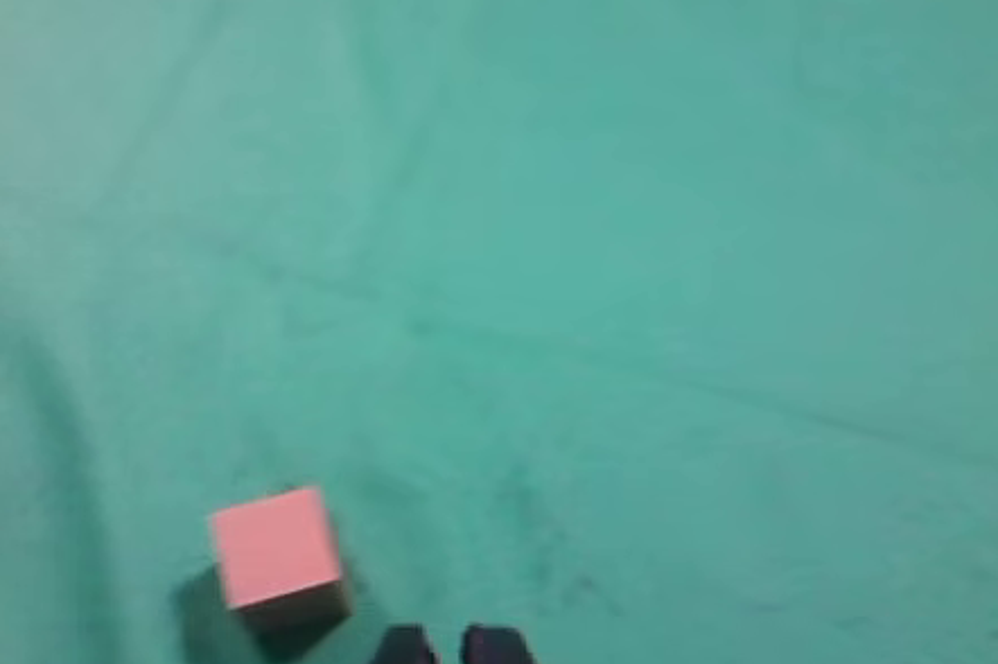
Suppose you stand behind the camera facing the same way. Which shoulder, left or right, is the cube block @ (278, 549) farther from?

right

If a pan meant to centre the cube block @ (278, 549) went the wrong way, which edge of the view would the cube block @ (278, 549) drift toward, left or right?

left

